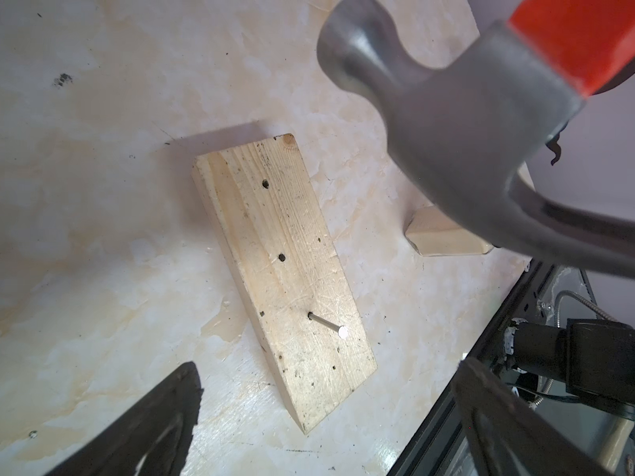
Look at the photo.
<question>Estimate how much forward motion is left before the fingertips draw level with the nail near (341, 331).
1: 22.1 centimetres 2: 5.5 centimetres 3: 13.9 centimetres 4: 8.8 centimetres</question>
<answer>4</answer>
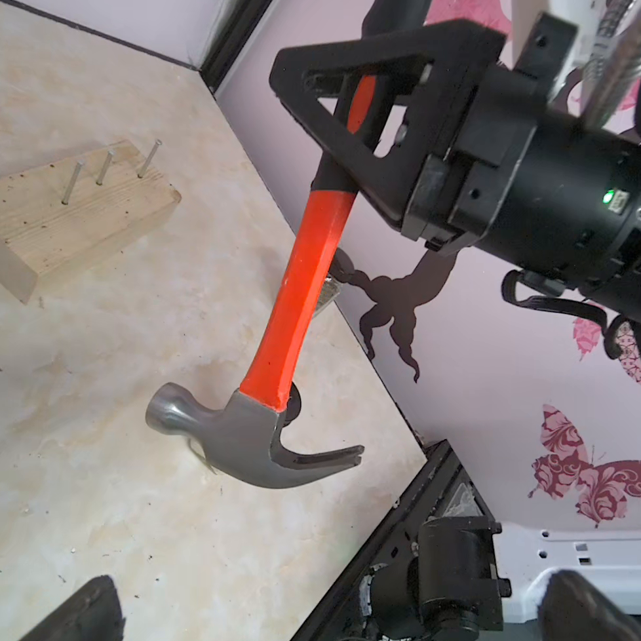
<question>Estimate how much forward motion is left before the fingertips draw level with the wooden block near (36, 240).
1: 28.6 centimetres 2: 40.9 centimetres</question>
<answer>1</answer>
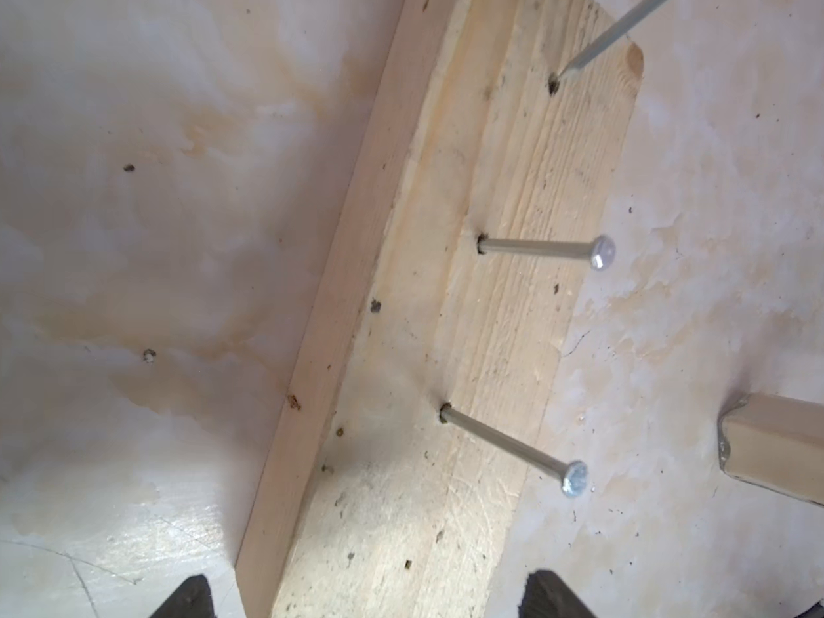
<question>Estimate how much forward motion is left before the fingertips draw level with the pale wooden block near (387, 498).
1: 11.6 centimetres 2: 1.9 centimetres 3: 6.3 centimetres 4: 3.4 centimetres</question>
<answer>4</answer>
